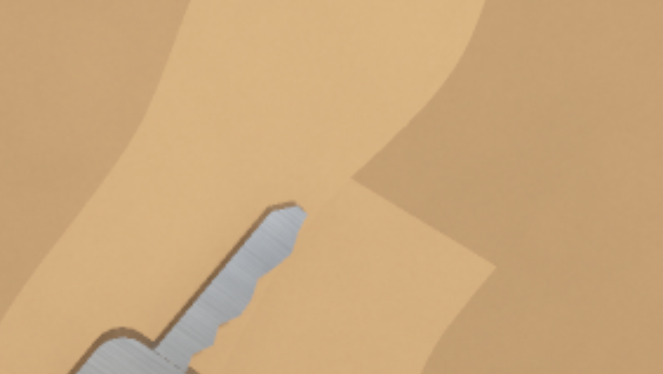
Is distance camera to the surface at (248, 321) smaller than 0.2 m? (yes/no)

Yes

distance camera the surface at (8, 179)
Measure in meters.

I'd estimate 0.123 m.

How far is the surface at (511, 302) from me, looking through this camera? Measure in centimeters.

The surface at (511, 302) sits about 15.0 cm away.

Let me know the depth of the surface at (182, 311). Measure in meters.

About 0.134 m.

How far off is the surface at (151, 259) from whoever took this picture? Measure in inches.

5.2 in.

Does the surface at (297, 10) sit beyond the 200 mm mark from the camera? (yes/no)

No

